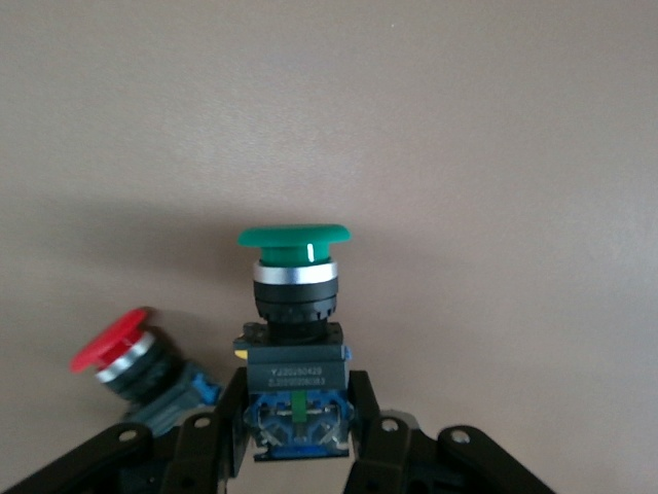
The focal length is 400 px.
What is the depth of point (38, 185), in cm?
19.1
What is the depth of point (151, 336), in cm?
19.5
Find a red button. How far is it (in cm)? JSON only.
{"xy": [121, 334], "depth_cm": 18.0}
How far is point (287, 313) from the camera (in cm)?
13.4
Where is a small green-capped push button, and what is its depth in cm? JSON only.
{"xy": [291, 246], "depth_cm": 13.4}
